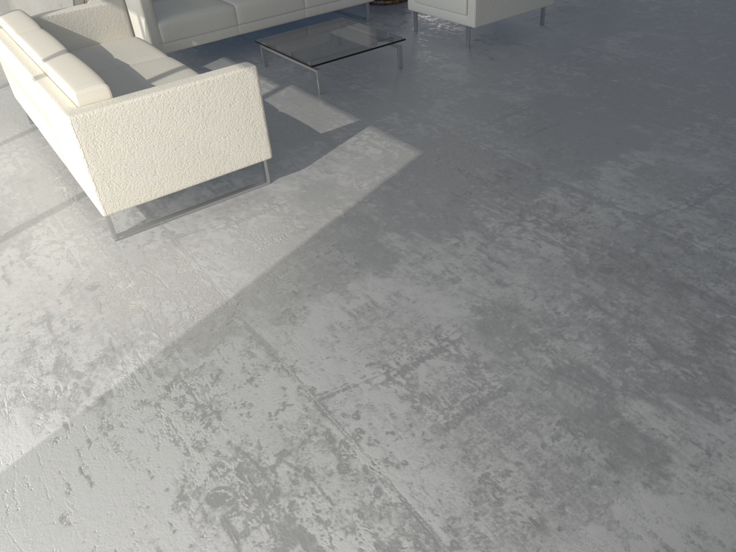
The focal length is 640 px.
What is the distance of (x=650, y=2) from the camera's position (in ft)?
16.9

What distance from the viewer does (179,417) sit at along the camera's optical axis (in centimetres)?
194

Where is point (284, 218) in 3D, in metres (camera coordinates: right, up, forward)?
(-0.37, 0.26, 2.84)

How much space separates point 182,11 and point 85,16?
0.77 meters

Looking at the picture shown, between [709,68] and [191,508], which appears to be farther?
[709,68]

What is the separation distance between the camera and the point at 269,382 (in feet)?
6.67

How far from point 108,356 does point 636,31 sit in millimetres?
4210

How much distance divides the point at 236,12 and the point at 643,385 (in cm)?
390

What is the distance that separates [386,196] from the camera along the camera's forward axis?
293 centimetres

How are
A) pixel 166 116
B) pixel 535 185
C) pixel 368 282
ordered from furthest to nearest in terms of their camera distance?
1. pixel 535 185
2. pixel 166 116
3. pixel 368 282

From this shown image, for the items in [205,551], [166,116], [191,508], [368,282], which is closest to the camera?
[205,551]

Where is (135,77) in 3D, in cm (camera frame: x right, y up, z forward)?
(-123, 105, 337)

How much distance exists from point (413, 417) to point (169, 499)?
0.71 metres

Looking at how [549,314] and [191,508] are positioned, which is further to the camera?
[549,314]

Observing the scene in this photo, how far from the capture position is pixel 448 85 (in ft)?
13.1

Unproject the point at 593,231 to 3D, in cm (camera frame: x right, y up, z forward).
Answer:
(91, 18, 259)

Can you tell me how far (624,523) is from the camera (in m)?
1.56

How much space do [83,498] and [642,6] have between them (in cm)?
525

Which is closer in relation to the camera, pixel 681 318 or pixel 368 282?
pixel 681 318

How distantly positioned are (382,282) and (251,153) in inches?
38.0

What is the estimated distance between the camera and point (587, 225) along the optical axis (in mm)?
2624

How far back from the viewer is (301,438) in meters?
1.84

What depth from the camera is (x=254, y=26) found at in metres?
4.71
